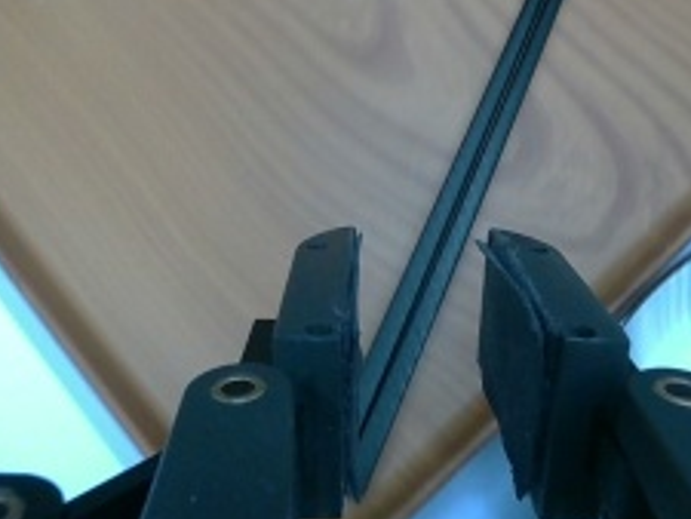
[INFO] camera-to-spot at pixel (115, 133) distance: 193 millimeters
[INFO] measured distance the spot at pixel (87, 81) to the spot at pixel (115, 133): 20 millimeters
[INFO] the spot at pixel (655, 357) depth: 156 millimeters
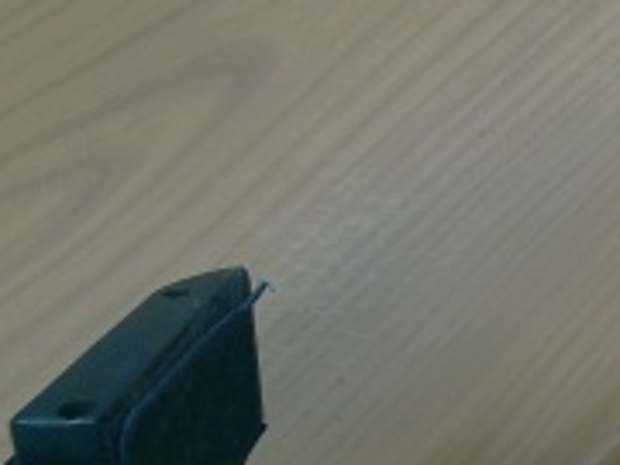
[INFO] camera-to-spot at pixel (325, 146) distance: 168 millimeters
[INFO] measured distance the spot at pixel (318, 74) to the spot at pixel (46, 132): 62 millimeters
[INFO] the spot at pixel (318, 211) depth: 162 millimeters
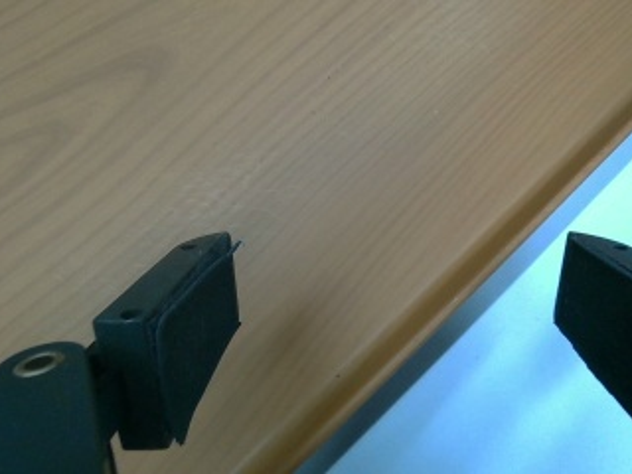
[INFO] camera-to-spot at pixel (500, 95) distance: 140 millimeters
[INFO] measured distance the spot at pixel (160, 285) to the spot at pixel (553, 275): 112 millimeters
[INFO] the spot at pixel (553, 275) depth: 126 millimeters
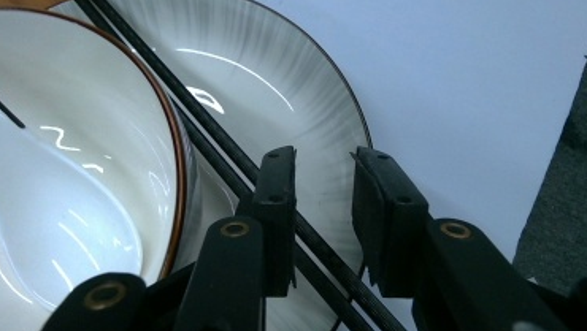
[INFO] camera-to-spot at pixel (362, 86) distance: 170 millimeters
[INFO] measured distance the spot at pixel (34, 46) to the spot at pixel (362, 86): 131 millimeters
[INFO] the spot at pixel (316, 320) depth: 123 millimeters
